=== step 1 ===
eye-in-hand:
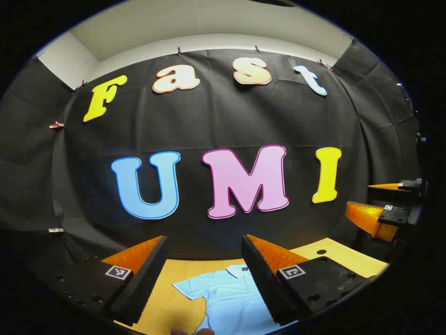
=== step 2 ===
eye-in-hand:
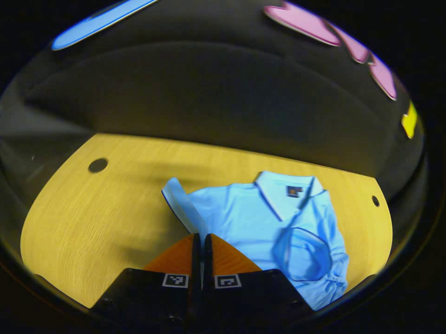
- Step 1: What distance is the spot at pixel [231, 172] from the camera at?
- 60.2 cm
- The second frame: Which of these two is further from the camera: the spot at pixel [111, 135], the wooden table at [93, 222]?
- the spot at pixel [111, 135]
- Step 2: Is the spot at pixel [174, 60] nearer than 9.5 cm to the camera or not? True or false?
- false
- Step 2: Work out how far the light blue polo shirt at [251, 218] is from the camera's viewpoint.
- 23.4 cm
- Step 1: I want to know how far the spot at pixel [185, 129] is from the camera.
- 59.9 cm
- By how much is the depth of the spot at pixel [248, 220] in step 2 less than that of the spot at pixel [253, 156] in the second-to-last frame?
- 38.7 cm
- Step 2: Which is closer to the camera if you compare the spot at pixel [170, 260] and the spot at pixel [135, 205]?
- the spot at pixel [170, 260]
